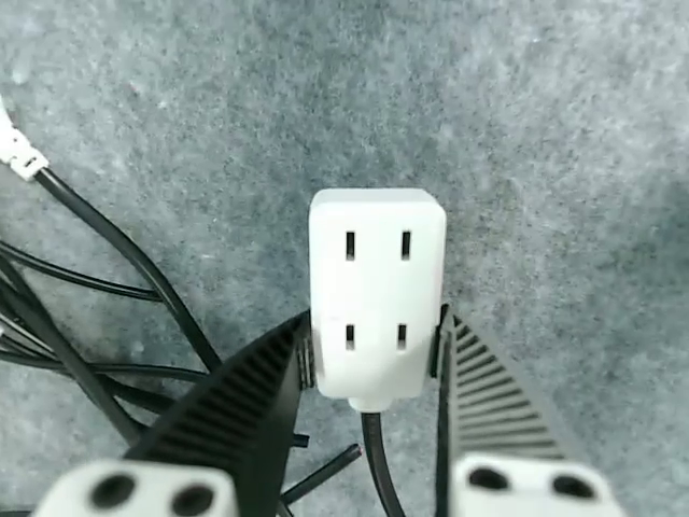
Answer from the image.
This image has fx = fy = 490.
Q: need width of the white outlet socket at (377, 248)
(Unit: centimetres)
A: I'd put it at 3.2 cm.
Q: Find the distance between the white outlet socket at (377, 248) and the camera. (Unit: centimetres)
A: Its depth is about 11.5 cm.
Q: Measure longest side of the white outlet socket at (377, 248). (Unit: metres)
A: It's 0.059 m long.
